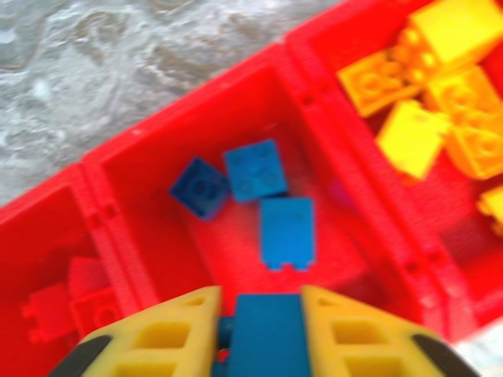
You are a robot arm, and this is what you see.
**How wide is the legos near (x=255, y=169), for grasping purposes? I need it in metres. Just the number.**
0.032

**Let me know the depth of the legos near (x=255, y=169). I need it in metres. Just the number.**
0.182

